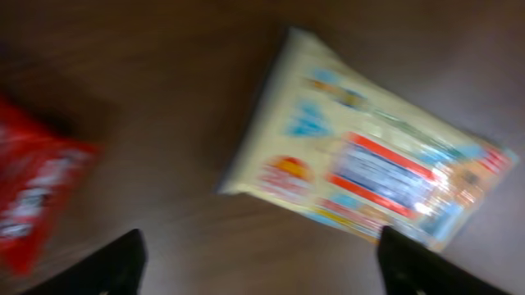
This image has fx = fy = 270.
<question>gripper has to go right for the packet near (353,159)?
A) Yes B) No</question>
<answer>A</answer>
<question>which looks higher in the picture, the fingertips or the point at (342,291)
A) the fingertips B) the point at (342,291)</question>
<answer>A</answer>
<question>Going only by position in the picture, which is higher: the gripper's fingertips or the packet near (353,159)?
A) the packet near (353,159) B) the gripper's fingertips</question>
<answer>A</answer>
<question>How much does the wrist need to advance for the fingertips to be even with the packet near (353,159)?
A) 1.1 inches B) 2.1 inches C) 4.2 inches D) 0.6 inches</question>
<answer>C</answer>
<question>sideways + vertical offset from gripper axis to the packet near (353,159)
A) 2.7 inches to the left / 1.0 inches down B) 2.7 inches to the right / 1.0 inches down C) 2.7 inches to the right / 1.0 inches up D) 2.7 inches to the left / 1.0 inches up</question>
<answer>B</answer>
